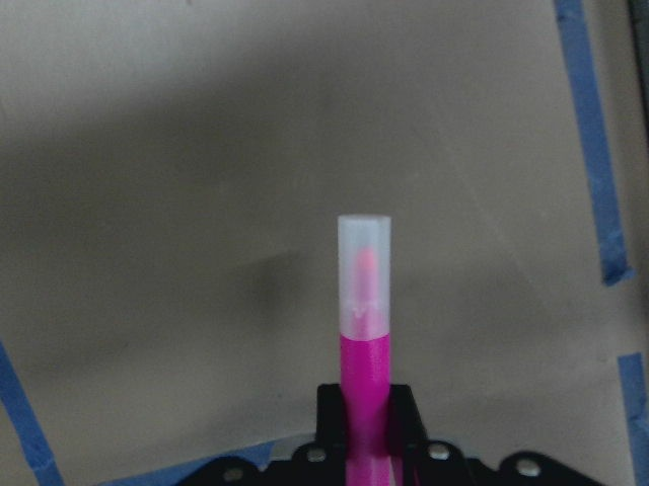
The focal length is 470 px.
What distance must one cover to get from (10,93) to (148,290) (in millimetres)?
83

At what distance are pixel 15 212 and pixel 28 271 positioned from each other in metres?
0.022

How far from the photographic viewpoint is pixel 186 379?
0.603 feet

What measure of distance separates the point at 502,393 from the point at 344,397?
0.260ft

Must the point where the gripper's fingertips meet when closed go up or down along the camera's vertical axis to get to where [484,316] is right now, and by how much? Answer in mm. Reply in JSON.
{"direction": "up", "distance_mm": 30}

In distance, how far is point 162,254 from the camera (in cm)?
17.4

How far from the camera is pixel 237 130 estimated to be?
0.167 meters

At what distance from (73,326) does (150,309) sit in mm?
30

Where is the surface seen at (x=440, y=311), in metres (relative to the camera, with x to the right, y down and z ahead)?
(0.044, 0.026, 0.182)

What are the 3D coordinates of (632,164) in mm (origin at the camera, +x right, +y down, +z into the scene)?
(113, -30, 173)

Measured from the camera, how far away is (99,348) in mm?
180

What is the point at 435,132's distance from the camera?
16.9 centimetres

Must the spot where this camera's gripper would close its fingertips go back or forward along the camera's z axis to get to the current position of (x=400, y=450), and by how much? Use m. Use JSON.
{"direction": "back", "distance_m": 0.033}

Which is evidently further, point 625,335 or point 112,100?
point 625,335

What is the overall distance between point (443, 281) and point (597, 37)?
0.102m

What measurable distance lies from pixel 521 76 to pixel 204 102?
112 millimetres

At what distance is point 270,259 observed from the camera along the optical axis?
176 mm

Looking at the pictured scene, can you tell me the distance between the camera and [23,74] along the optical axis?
6.35 inches

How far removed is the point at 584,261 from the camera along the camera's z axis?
0.180 metres

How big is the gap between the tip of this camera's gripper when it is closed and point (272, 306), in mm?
51

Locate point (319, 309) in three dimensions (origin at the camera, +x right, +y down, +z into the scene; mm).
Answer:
(-3, 25, 180)

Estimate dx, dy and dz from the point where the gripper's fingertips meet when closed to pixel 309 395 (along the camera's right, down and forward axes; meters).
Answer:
(-0.019, 0.002, 0.026)

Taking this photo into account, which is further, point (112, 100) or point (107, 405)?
point (107, 405)

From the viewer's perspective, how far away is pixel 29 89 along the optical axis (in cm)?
16.2
